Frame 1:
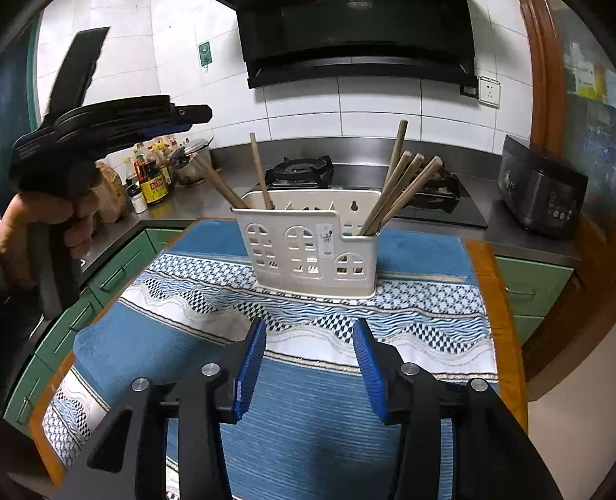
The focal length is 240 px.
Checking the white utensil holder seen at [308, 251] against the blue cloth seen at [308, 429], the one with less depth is the blue cloth.
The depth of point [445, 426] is 0.175m.
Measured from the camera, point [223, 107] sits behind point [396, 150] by 0.760m.
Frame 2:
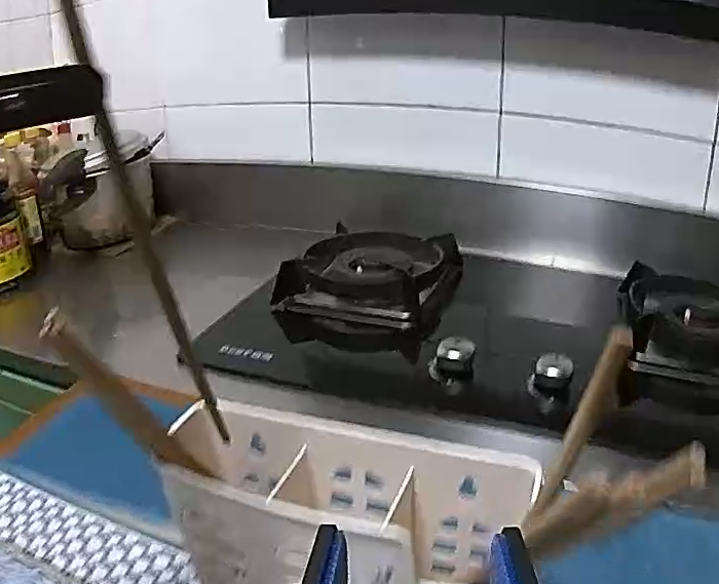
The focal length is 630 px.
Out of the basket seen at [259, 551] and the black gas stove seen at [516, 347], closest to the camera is the basket.
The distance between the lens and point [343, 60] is 1.002m.
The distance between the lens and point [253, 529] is 0.288m.
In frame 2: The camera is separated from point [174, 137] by 1.197m.
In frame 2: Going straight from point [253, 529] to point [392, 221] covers 0.804m.
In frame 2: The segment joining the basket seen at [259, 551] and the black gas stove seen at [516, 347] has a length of 0.497m.
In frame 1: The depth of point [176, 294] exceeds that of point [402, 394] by 0.327m.
